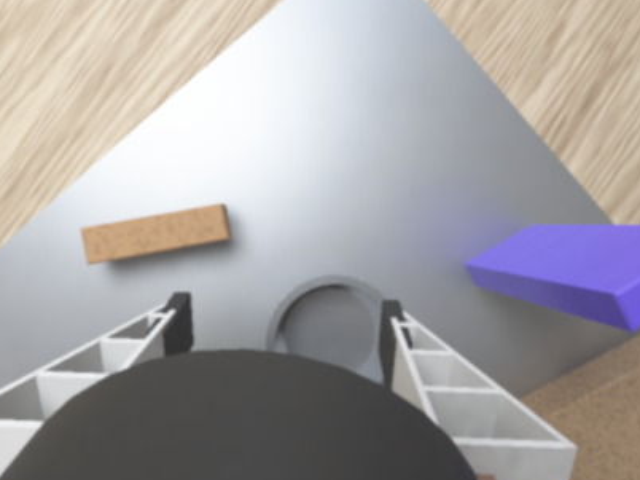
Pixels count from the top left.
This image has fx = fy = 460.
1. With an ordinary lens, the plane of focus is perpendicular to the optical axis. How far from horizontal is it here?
6 degrees.
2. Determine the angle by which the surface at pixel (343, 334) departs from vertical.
90 degrees.
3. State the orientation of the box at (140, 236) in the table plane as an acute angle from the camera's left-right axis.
10 degrees.
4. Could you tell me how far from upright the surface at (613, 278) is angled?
0 degrees.
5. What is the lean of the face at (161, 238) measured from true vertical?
90 degrees.
